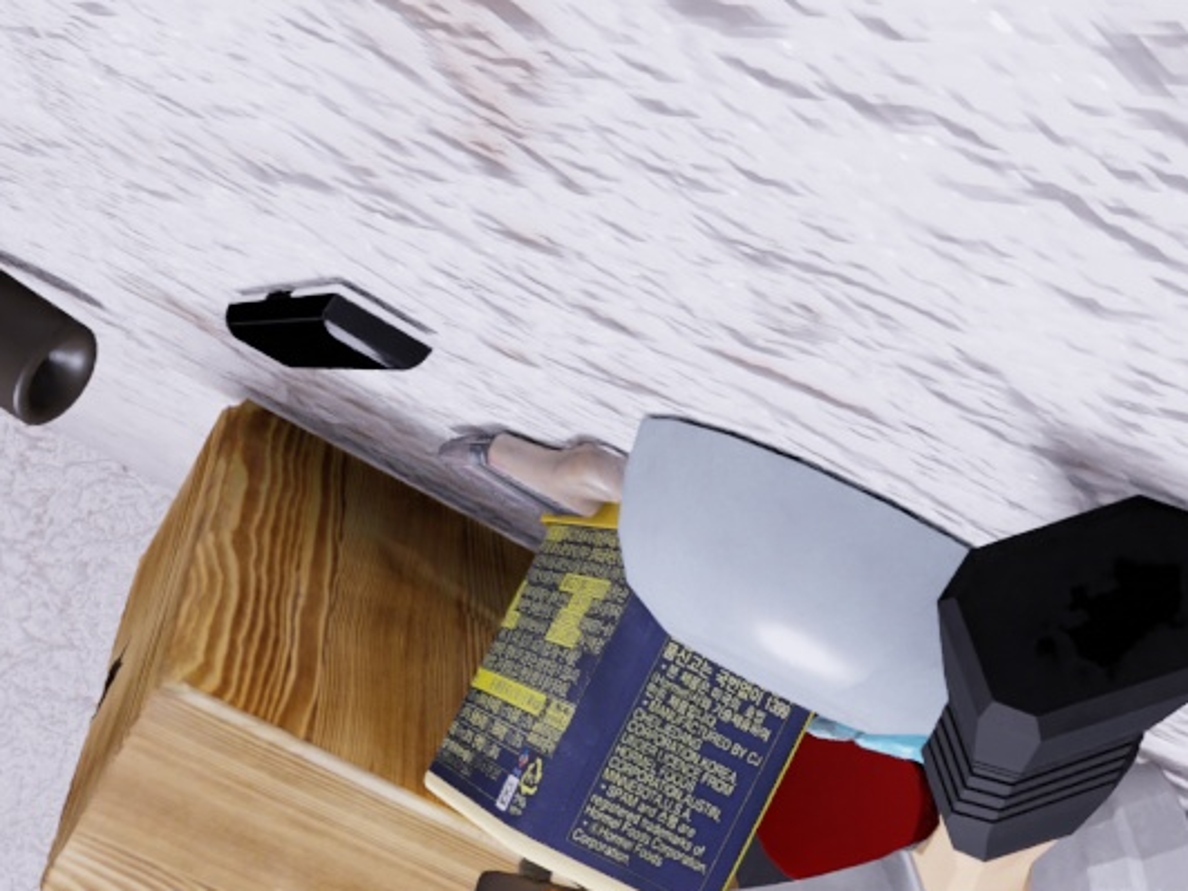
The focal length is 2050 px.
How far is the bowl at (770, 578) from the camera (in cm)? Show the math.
Edge pixels: (619, 501), (941, 655)
Physical span across the view ≈ 8.1 cm
Span in the image = √((941 - 619)² + (655 - 501)²) = 357 px
Depth = focal length × physical span / span in the image = 2050 × 8.1 / 357 = 46.5 cm
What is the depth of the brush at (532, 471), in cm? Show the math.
Edge pixels: (439, 454), (623, 477)
Physical span across the view ≈ 5.3 cm
Span in the image = √((623 - 439)² + (477 - 454)²) = 185 px
Depth = focal length × physical span / span in the image = 2050 × 5.3 / 185 = 58.7 cm
